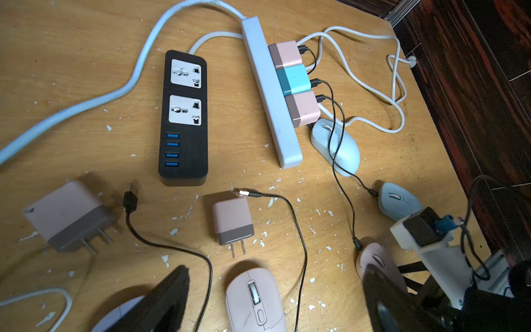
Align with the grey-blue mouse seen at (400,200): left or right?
right
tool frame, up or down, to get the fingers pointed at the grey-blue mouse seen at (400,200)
down
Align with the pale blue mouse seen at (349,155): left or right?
right
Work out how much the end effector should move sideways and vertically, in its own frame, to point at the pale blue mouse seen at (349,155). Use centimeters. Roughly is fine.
right: 13; down: 3
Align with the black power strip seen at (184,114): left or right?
left
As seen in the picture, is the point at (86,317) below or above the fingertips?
Below
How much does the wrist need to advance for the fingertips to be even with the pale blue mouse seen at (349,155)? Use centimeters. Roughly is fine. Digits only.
22
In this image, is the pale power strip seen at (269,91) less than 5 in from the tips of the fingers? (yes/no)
No
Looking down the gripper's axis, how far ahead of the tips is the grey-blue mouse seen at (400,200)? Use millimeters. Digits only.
210
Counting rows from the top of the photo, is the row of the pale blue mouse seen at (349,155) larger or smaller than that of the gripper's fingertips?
Smaller
